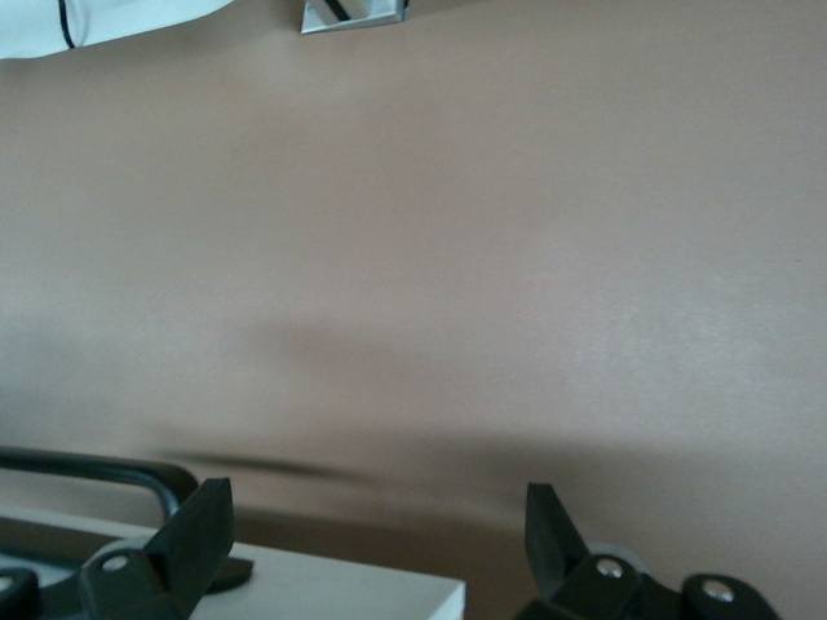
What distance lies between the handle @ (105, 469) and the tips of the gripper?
About 187 mm from the handle @ (105, 469).
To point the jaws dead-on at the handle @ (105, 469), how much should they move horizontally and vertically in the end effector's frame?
Go 154 mm left and 36 mm down.
